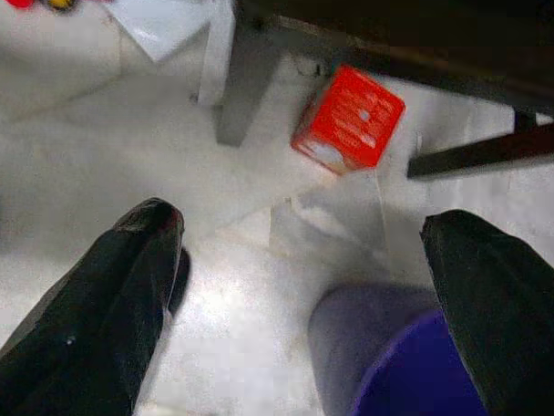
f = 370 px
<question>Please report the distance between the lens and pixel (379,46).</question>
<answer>About 19.0 centimeters from the camera.</answer>
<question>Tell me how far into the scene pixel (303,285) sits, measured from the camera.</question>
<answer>Looks like 64.2 centimeters.</answer>
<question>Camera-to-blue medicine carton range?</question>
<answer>I can't see the blue medicine carton here.</answer>
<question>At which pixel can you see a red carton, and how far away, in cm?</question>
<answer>(348,118), 52.8 centimeters</answer>
